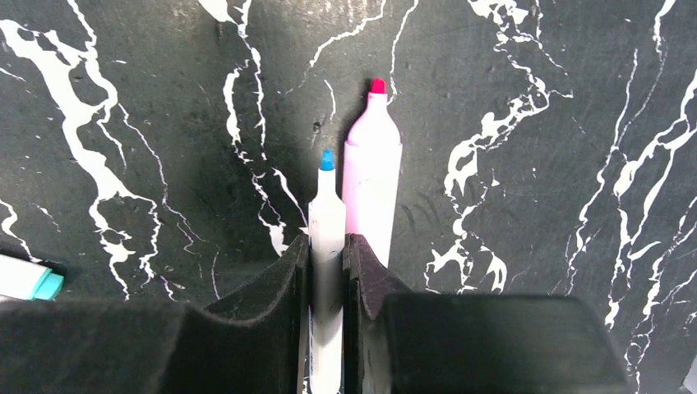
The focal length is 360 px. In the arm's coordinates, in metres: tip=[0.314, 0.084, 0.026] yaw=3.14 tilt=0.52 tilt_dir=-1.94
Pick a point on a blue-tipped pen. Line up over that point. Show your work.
Blue-tipped pen: at (327, 156)
Spot straight below the gripper: (329, 241)
Offset right in the image ≈ -0.001 m
Offset up in the image ≈ 0.040 m
Image right, in the arm's axes = (cos(yaw), sin(yaw)) = (cos(3.14), sin(3.14)) = (-1.000, 0.002)
Image up, in the arm's axes = (-sin(yaw), cos(yaw)) = (-0.002, -1.000)
Move = offset right * image right + offset up * image up = -0.001 * (-1.000, 0.002) + 0.040 * (-0.002, -1.000) = (0.001, -0.040) m
Goal = tip + move = (0.314, 0.084) + (0.001, -0.040) = (0.315, 0.044) m
Length of the move = sqrt(0.001^2 + (-0.040)^2) = 0.040 m
Lined up before the move (within 0.02 m)? 0.040 >= 0.02, so no
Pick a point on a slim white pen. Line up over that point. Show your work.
Slim white pen: at (327, 208)
Spot straight below the gripper: (329, 241)
Offset right in the image ≈ -0.003 m
Offset up in the image ≈ 0.023 m
Image right, in the arm's axes = (cos(yaw), sin(yaw)) = (cos(3.14), sin(3.14)) = (-1.000, 0.002)
Image up, in the arm's axes = (-sin(yaw), cos(yaw)) = (-0.002, -1.000)
Move = offset right * image right + offset up * image up = -0.003 * (-1.000, 0.002) + 0.023 * (-0.002, -1.000) = (0.003, -0.023) m
Goal = tip + move = (0.314, 0.084) + (0.003, -0.023) = (0.317, 0.061) m
Length of the move = sqrt(0.003^2 + (-0.023)^2) = 0.023 m
Lined up before the move (within 0.02 m)? 0.023 >= 0.02, so no
